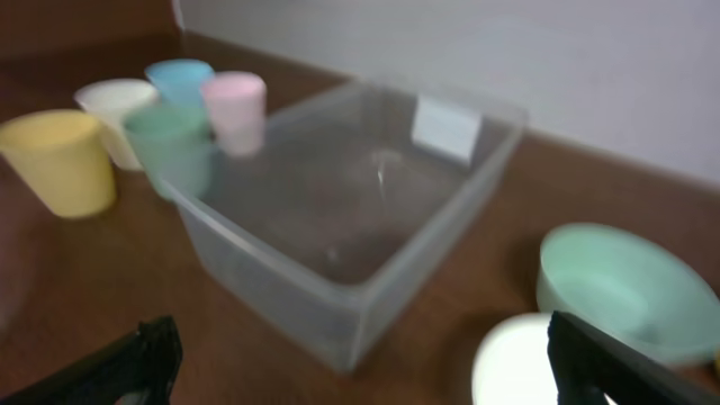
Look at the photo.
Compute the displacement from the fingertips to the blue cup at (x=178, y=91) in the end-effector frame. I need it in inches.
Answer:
8.7 left, 0.3 up, 15.2 forward
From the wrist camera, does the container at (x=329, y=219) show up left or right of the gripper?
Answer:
left
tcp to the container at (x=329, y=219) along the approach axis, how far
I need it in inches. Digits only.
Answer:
10.6
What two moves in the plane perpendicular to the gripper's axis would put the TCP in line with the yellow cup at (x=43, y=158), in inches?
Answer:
10.6 left, 0.9 down
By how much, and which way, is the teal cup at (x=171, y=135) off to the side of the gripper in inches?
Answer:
6.8 left
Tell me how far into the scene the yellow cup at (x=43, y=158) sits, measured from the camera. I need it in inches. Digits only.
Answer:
12.1
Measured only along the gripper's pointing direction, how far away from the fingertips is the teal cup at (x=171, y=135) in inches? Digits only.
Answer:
10.2
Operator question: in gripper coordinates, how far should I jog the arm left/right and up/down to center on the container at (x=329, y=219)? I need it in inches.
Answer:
1.2 left, 4.2 down
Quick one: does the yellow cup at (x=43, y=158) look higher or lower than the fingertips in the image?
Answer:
higher
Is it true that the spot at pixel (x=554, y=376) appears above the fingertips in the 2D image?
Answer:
no
